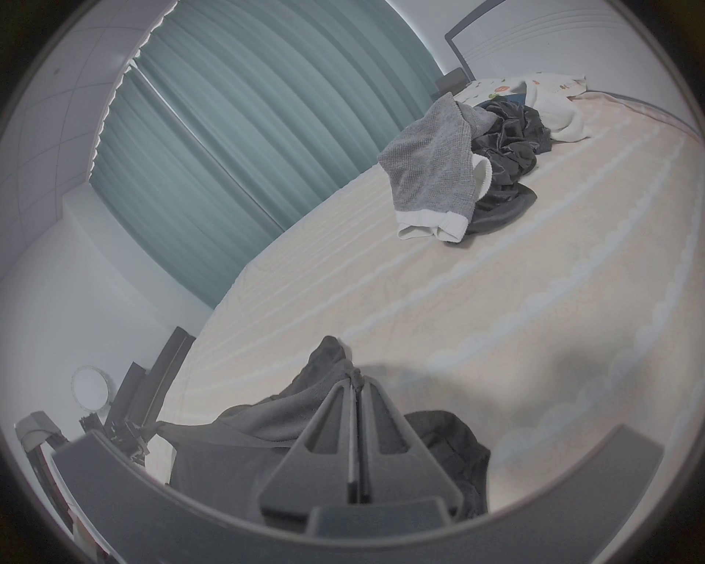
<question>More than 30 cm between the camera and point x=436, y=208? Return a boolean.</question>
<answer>False</answer>
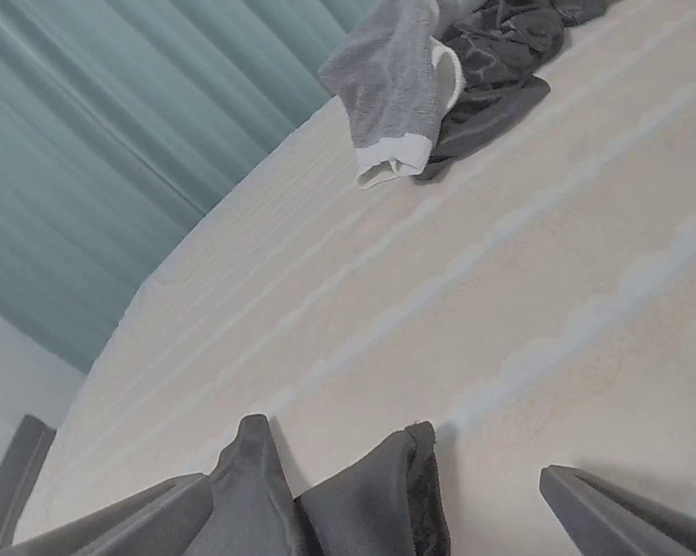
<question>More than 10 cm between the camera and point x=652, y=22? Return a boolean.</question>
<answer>True</answer>
